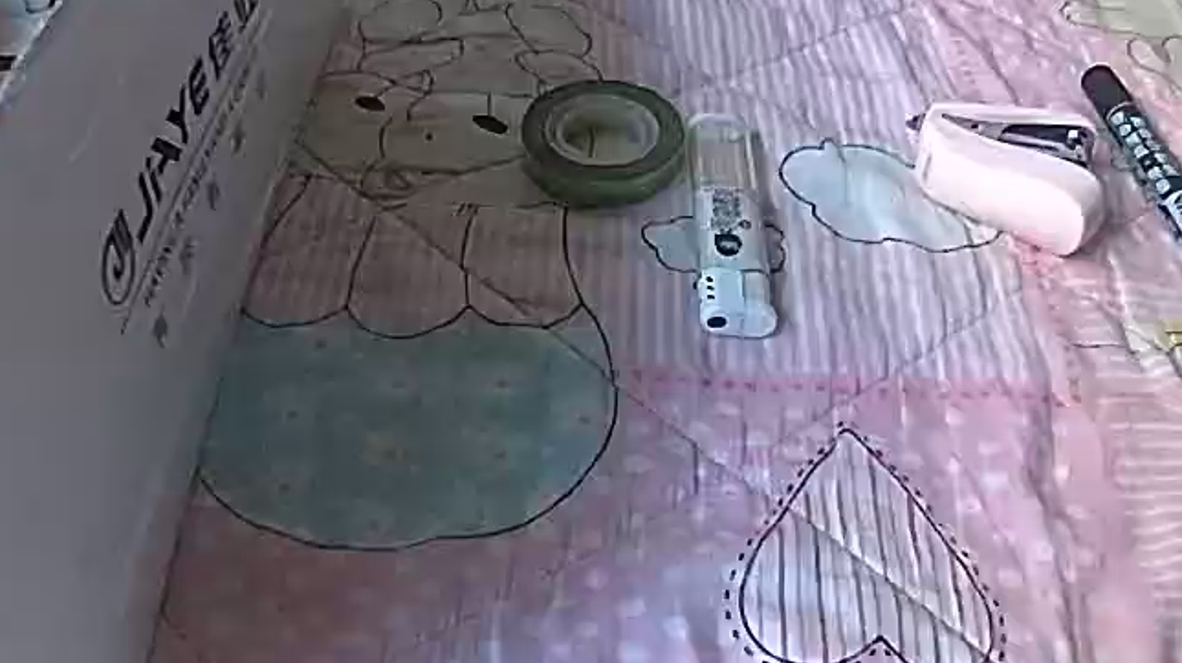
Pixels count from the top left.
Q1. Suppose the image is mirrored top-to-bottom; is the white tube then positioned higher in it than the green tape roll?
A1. yes

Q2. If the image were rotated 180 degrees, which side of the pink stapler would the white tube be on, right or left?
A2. right

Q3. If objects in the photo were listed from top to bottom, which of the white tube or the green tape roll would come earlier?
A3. the green tape roll

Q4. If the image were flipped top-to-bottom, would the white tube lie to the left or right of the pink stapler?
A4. left

